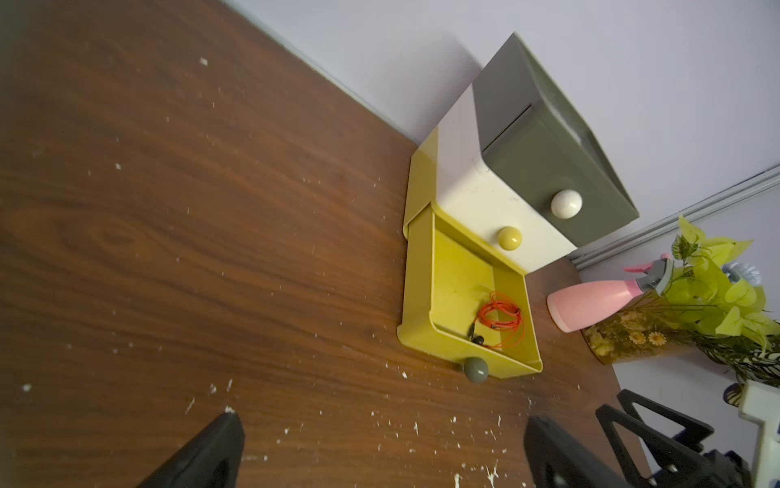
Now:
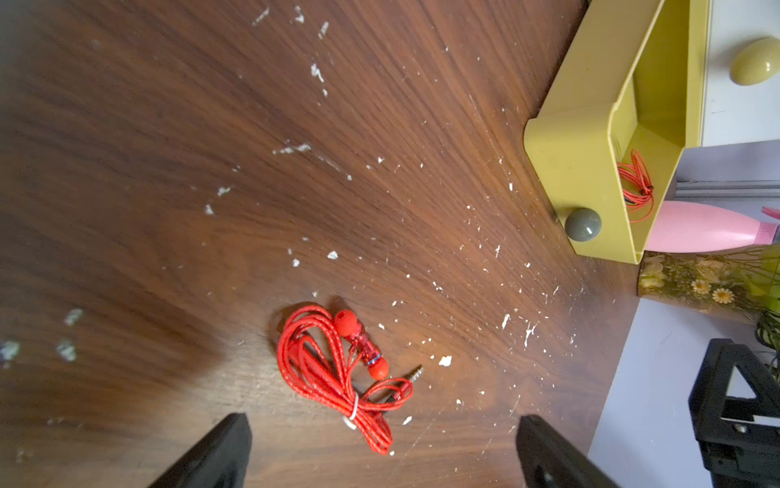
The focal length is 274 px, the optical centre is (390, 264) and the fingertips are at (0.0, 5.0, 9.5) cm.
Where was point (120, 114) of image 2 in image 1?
out of view
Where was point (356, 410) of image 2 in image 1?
out of view
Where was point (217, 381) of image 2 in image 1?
out of view
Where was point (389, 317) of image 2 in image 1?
out of view
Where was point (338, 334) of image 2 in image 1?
out of view
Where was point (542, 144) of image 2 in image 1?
[411, 339]
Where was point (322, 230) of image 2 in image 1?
out of view
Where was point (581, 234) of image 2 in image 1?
[477, 376]
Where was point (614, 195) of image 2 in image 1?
[475, 348]
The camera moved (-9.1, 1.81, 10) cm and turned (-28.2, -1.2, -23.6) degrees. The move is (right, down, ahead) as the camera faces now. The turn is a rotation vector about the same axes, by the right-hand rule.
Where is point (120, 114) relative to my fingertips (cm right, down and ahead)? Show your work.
In image 1: out of view, so can't triangulate
Depth by eye ≈ 8.3 cm
Right of the camera ≈ -8.1 cm
Down from the camera ≈ -4.3 cm
Offset = (right, down, depth) − fingertips = (-8.1, -4.3, 8.3) − (0.0, 5.0, 9.5) = (-8.1, -9.3, -1.2) cm
Between the fingers? no
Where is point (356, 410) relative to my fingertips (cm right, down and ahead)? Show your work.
In image 1: out of view, so can't triangulate
Depth by eye ≈ 14.1 cm
Right of the camera ≈ -1.7 cm
Down from the camera ≈ 7.0 cm
Offset = (right, down, depth) − fingertips = (-1.7, 7.0, 14.1) − (0.0, 5.0, 9.5) = (-1.7, 2.0, 4.6) cm
Between the fingers? no
